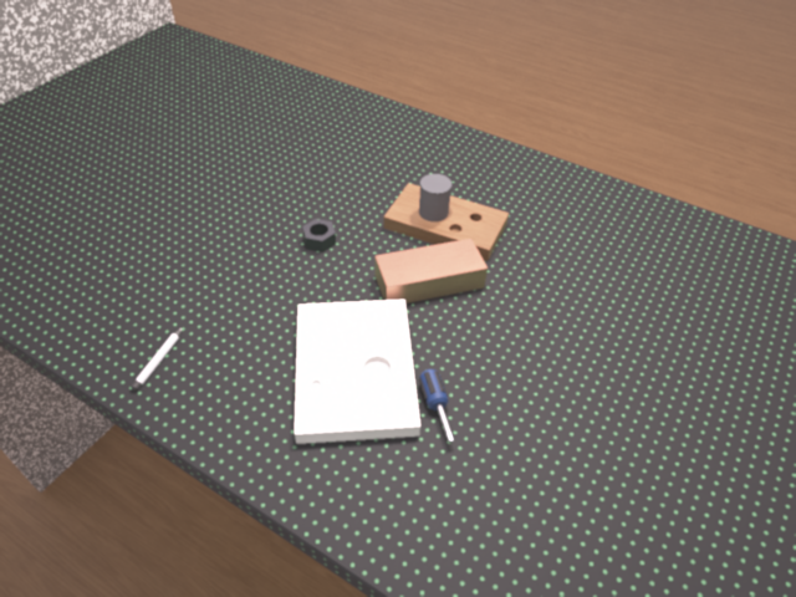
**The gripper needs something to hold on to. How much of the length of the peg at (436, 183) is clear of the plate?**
1.9 inches.

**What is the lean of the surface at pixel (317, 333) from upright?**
90°.

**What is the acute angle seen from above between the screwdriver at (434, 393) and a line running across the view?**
76°.

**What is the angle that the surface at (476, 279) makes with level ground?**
90°.

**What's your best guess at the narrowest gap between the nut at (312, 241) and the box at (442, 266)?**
3.0 inches.

